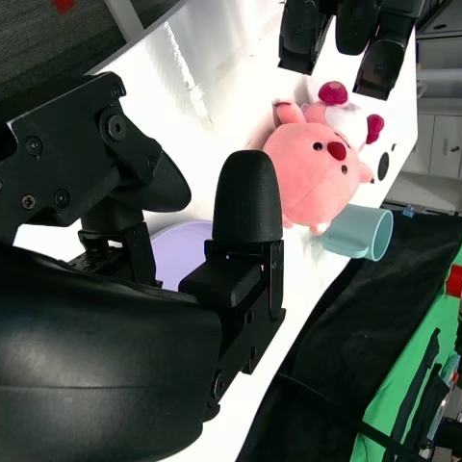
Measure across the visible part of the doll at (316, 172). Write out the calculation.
True size ≈ 18.1 cm
Edge pixels: (307, 225), (333, 82)
Size in the image = √((333 − 307)² + (225 − 82)²) = 145 px
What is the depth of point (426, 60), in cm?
218.8
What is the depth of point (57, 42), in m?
0.881
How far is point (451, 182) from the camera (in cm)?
221.0
